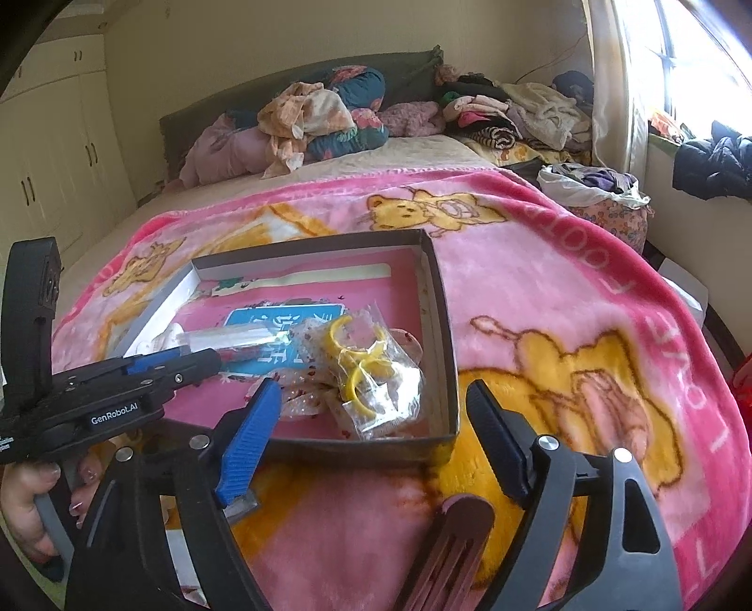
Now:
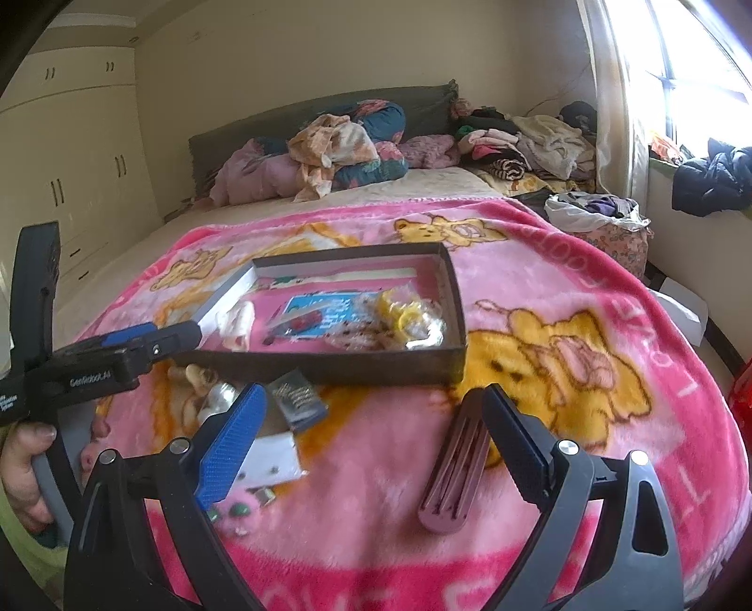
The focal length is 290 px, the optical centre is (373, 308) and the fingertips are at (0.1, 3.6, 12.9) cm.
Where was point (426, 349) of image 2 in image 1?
[395, 434]
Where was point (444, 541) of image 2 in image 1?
out of view
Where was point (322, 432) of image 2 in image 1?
[257, 528]
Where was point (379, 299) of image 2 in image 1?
[326, 335]
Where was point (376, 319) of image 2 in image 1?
[322, 364]
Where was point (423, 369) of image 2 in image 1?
[390, 457]
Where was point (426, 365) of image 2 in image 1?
[394, 455]
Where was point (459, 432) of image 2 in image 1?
[440, 550]
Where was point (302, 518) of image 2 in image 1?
out of view
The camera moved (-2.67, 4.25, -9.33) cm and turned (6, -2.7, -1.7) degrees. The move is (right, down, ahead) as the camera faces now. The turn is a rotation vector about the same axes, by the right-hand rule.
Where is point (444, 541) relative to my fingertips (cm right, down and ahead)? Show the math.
In image 1: out of view, so can't triangulate
Estimated depth ≈ 12.2 cm
Right of the camera ≈ 4.1 cm
Down from the camera ≈ 13.4 cm
Offset = (right, down, depth) - fingertips = (4.1, 13.4, 12.2) - (0.1, 3.6, 12.9) = (4.0, 9.8, -0.7) cm
Between the fingers? no
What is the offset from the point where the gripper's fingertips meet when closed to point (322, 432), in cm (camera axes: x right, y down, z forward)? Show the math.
In image 1: (257, 528)
Lens distortion: too large to triangulate
Estimated depth ≈ 20.3 cm
Right of the camera ≈ -3.9 cm
Down from the camera ≈ 9.4 cm
Offset = (right, down, depth) - fingertips = (-3.9, 9.4, 20.3) - (0.1, 3.6, 12.9) = (-4.0, 5.8, 7.4) cm
Between the fingers? no
